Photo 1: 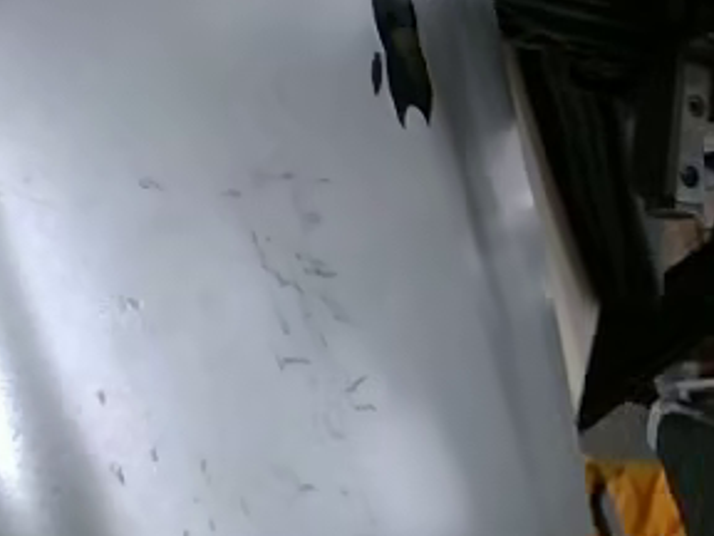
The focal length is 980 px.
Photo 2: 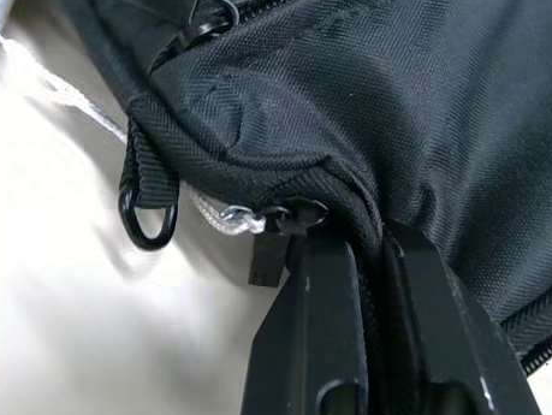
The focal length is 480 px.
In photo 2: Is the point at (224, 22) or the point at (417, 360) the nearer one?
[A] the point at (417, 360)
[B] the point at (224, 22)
A

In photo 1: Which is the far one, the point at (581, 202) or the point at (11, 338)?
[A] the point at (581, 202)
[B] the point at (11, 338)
A

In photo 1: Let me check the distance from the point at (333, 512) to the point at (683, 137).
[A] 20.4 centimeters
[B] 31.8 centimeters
A

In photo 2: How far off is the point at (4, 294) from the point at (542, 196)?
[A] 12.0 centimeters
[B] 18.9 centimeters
A

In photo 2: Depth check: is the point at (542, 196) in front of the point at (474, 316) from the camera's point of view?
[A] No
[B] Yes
A

